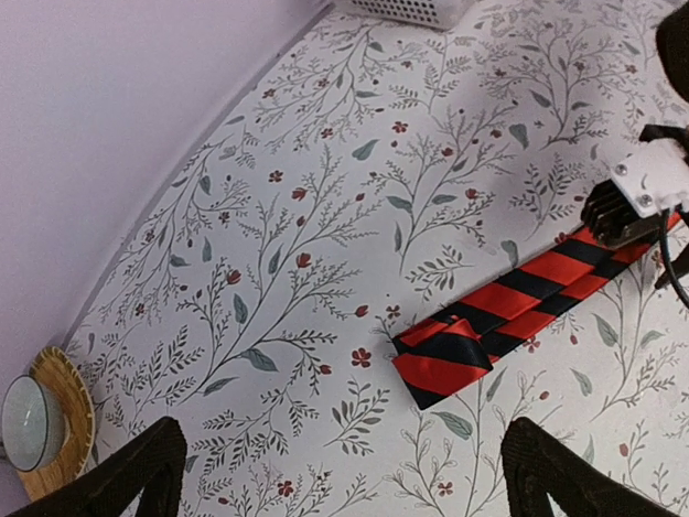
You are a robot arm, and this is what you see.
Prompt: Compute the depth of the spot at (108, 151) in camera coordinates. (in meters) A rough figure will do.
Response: 0.37

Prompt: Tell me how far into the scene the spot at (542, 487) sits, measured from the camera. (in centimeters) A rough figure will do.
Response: 7

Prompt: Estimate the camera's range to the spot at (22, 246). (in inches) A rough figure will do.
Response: 13

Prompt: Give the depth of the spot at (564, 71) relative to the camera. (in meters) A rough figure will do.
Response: 0.35

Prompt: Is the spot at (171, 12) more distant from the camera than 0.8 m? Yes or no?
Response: no

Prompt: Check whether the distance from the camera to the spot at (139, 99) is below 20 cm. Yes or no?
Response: no

